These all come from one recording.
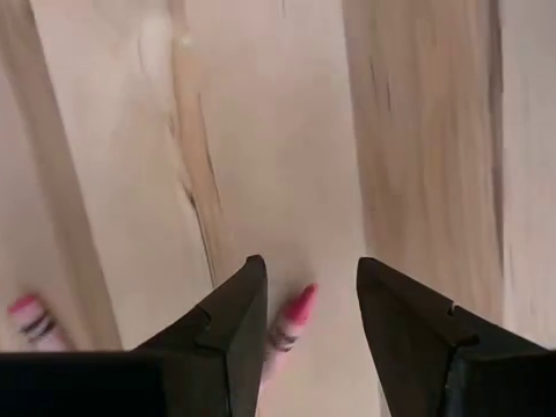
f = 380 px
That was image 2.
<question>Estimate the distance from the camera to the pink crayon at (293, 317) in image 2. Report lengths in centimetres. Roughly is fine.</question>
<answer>~12 centimetres</answer>
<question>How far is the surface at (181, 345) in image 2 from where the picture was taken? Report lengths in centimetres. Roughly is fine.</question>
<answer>~6 centimetres</answer>
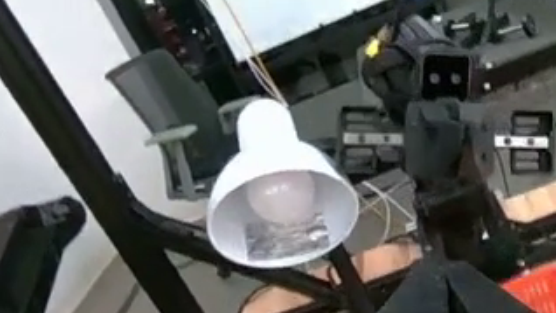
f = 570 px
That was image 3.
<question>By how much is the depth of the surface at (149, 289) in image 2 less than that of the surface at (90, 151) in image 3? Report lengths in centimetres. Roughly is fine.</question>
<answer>54 centimetres</answer>
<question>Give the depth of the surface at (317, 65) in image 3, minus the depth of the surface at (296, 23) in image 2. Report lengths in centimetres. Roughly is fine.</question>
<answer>316 centimetres</answer>
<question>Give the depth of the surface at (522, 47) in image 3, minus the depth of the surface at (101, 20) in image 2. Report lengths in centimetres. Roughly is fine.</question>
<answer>87 centimetres</answer>
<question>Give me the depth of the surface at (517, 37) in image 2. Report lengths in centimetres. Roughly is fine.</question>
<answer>~10 centimetres</answer>
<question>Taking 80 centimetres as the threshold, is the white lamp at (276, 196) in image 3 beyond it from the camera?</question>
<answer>no</answer>
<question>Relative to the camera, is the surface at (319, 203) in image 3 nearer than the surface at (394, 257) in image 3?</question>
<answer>yes</answer>
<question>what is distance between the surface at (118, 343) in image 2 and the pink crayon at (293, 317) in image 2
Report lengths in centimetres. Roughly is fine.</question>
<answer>~6 centimetres</answer>
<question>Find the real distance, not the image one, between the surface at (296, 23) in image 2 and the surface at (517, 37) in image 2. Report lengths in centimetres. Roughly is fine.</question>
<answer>~6 centimetres</answer>
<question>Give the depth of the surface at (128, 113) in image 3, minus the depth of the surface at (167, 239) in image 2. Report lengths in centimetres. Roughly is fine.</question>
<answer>334 centimetres</answer>
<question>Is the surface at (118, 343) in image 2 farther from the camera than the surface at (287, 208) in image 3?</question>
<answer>no</answer>
